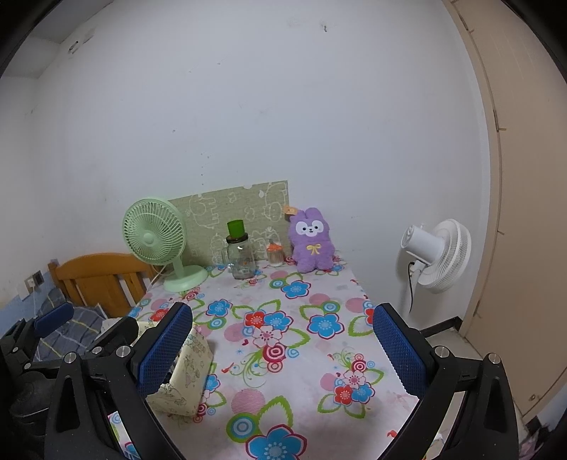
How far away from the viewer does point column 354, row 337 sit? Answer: 39.9 centimetres
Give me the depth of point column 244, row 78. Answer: 60.4 centimetres
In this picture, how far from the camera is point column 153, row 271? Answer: 79.4 centimetres
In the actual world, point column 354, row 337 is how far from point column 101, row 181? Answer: 109.3 centimetres
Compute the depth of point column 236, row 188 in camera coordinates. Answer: 74.7 centimetres
